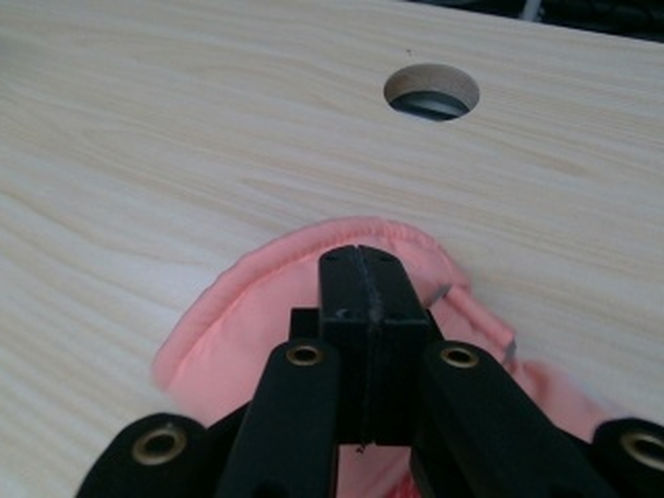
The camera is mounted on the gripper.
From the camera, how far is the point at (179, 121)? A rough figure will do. Looks like 24 cm.
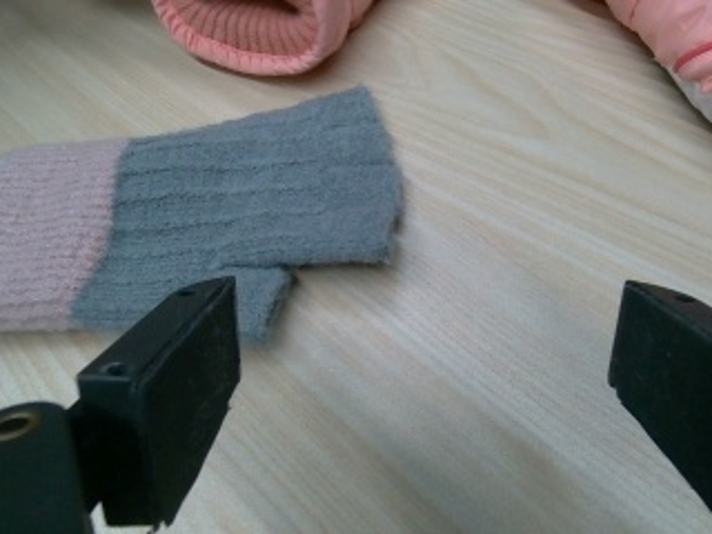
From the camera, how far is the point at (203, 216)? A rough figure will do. Looks like 17 cm.
